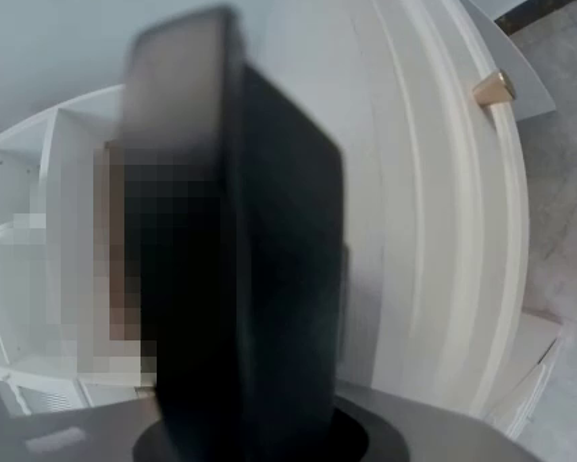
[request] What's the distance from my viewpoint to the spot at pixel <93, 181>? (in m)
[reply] 0.489 m
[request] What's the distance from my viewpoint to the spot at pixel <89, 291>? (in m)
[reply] 0.420 m
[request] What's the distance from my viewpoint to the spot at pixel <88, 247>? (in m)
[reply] 0.446 m
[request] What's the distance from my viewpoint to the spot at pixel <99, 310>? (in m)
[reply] 0.442 m
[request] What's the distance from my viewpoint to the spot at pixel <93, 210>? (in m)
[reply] 0.482 m
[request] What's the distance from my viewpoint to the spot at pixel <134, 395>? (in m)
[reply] 0.467 m
